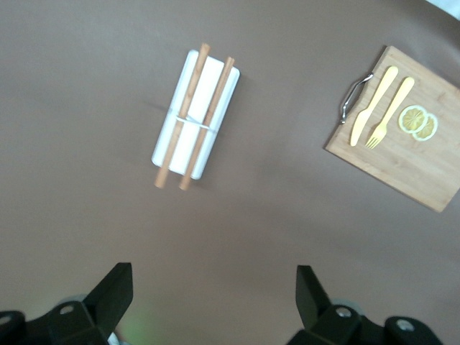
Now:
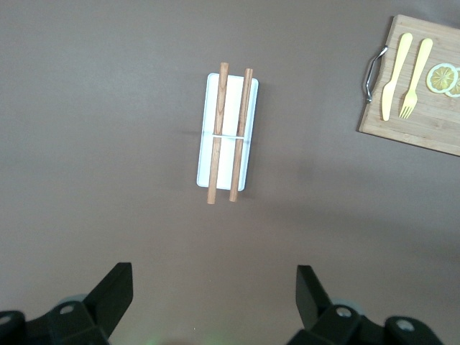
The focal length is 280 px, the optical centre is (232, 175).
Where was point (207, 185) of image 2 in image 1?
[160, 165]
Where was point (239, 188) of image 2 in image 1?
[194, 176]
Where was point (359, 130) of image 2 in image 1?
[325, 148]
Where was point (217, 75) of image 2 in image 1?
[197, 55]
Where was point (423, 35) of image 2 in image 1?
[408, 73]
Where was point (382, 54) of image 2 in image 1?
[365, 80]
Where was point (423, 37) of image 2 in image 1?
[407, 74]
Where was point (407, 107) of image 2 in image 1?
[375, 138]
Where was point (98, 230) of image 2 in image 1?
[34, 183]
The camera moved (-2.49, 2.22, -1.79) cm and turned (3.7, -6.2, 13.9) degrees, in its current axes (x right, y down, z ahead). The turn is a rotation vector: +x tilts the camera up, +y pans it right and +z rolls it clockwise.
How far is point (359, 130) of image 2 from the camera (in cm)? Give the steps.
Match in image 1: (325, 148)
Lens distortion: small
With the camera's turn undone = (325, 148) rotated by (-3.7, 6.2, -13.9) degrees = (351, 139)
Parallax in y = 139 - 130 = 9 px, too small to triangulate
Depth ≈ 60.4 cm
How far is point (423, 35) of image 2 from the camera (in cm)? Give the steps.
Match in image 1: (408, 73)
Lens distortion: small
With the camera's turn undone = (408, 73) rotated by (-3.7, 6.2, -13.9) degrees = (418, 42)
Parallax in y = 42 - 35 = 7 px, too small to triangulate
Depth ≈ 56.7 cm
